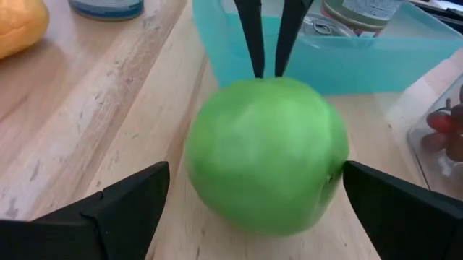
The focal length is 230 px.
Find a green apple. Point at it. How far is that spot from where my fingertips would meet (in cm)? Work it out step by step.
Where the fingertips would meet: pixel (256, 171), depth ≈ 10.9 cm
Green apple: pixel (265, 153), depth ≈ 9.1 cm
Forward = object depth - fingertip depth = 9.1 - 10.9 = -1.8 cm
Right of the fingertips ≈ 0.2 cm
Down from the fingertips ≈ -1.0 cm
Distance = √(forward² + right² + down²) = √((-1.8)² + 0.2² + (-1.0)²) = 2.1 cm
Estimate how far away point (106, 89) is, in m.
0.19
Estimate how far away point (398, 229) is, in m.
0.07
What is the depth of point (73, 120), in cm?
16.2
